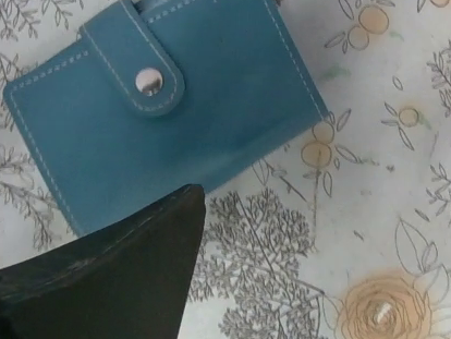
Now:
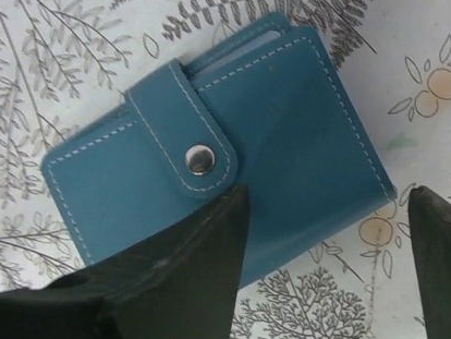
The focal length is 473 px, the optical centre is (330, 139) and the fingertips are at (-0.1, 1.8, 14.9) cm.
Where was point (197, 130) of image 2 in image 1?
[147, 55]
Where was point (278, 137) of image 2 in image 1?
[221, 62]
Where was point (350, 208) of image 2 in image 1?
[287, 124]
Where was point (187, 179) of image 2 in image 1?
[138, 99]
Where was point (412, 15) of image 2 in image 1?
out of view
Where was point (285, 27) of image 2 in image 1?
out of view
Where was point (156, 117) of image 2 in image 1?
[109, 45]
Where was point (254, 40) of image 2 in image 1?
out of view
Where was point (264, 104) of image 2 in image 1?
[208, 32]
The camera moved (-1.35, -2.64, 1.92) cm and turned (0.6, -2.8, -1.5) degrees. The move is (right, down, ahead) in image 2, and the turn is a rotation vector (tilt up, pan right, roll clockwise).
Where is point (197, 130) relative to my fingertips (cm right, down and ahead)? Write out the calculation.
In image 1: (147, 55)
Lens distortion: small
With the camera's turn undone = (147, 55) rotated by (-0.6, 2.8, 1.5) degrees = (176, 57)
Parallax in y = 57 − 130 = -73 px
Pixels from centre = 57 − 139 = -82 px
Depth = (focal length × move down − pixels from centre × move ahead) ÷ parallax = (473 × (-2.64) − (-82) × 1.92) ÷ (-73) = (-1248.72 − (-157.44)) ÷ (-73) = -1091.28 ÷ (-73) = 14.9 cm
Right of the camera = (x − centre x) × depth ÷ focal length = (197 − 330) × 14.9 ÷ 473 = -4.2 cm
Down from the camera = (y − centre y) × depth ÷ focal length = (130 − 139) × 14.9 ÷ 473 = -0.3 cm
Offset = (right, down, depth) − fingertips = (-4.2, -0.3, 14.9) − (-0.1, 1.8, 14.9) = (-4.1, -2.1, 0.0) cm
Between the fingers? no
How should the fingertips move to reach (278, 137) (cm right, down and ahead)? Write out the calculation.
In image 1: (221, 62)
Lens distortion: small
With the camera's turn undone = (221, 62) rotated by (-0.6, 2.8, 1.5) degrees = (247, 65)
Parallax in y = 65 − 137 = -72 px
Pixels from centre = 65 − 139 = -74 px
Depth = (focal length × move down − pixels from centre × move ahead) ÷ parallax = (473 × (-2.64) − (-74) × 1.92) ÷ (-72) = (-1248.72 − (-142.08)) ÷ (-72) = -1106.64 ÷ (-72) = 15.4 cm
Right of the camera = (x − centre x) × depth ÷ focal length = (278 − 330) × 15.4 ÷ 473 = -1.7 cm
Down from the camera = (y − centre y) × depth ÷ focal length = (137 − 139) × 15.4 ÷ 473 = -0.1 cm
Offset = (right, down, depth) − fingertips = (-1.7, -0.1, 15.4) − (-0.1, 1.8, 14.9) = (-1.6, -1.9, 0.5) cm
Between the fingers? no
